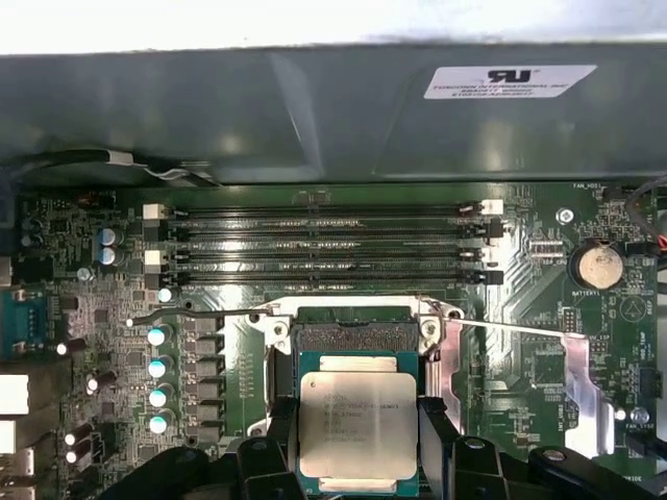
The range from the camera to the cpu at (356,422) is 15.0 centimetres.
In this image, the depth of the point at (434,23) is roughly 6.5 centimetres.
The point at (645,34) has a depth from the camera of 6.7 centimetres.
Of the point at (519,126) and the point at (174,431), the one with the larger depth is the point at (174,431).
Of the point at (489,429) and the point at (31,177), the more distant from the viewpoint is the point at (489,429).
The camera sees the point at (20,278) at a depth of 17.9 centimetres.
